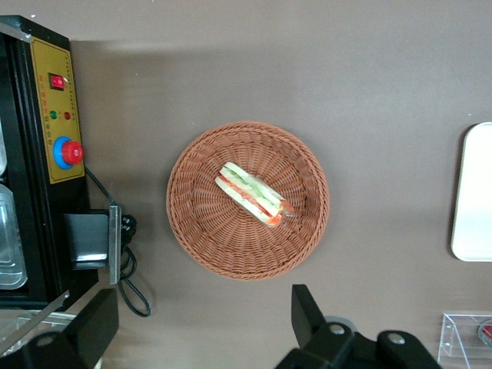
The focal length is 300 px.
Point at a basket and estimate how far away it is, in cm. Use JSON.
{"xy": [193, 231], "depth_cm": 58.0}
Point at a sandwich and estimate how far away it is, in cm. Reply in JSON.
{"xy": [251, 193], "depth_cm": 48.8}
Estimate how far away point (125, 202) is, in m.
0.609
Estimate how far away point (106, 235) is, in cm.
56.4
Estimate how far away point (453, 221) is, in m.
0.572
